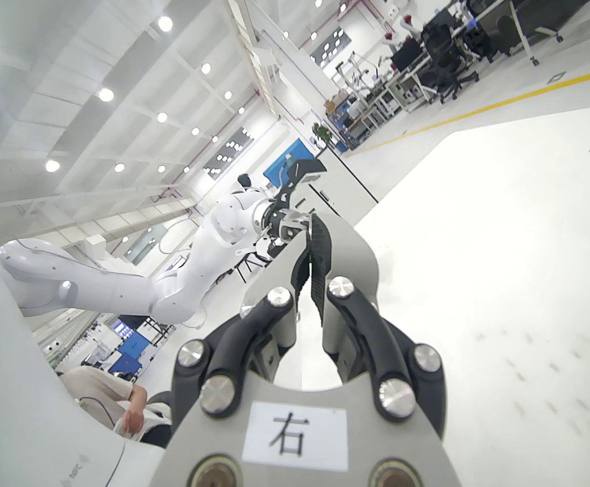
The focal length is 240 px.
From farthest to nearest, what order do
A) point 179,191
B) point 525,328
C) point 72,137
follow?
1. point 179,191
2. point 72,137
3. point 525,328

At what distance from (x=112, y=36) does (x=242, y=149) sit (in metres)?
3.717

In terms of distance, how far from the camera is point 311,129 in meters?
5.956

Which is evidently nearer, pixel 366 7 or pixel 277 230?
pixel 277 230

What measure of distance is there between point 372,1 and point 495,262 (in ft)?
24.710

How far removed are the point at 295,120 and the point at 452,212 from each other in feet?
20.681

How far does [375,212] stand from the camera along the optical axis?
66.2cm

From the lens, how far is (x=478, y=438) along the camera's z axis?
0.566ft

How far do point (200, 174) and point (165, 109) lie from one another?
6.712 ft

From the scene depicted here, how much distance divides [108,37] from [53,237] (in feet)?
11.796

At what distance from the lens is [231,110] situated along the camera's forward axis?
5.747 meters

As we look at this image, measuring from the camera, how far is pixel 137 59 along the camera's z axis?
2934 mm

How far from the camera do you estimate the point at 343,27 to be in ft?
17.722

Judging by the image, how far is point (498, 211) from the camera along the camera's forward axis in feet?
1.015

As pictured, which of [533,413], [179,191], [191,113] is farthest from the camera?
[179,191]

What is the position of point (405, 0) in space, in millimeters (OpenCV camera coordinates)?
(2374, -5177, 4641)

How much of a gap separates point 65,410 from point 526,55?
14.144 ft

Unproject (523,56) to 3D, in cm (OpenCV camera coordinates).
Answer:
(263.0, -213.6, 246.0)

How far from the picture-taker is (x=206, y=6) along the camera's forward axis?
3.043 meters

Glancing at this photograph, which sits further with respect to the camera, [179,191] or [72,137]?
[179,191]

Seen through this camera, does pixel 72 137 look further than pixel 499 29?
Yes

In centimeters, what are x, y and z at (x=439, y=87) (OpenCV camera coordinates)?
(237.3, -255.7, 377.7)

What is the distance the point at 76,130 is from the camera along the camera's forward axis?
10.040ft
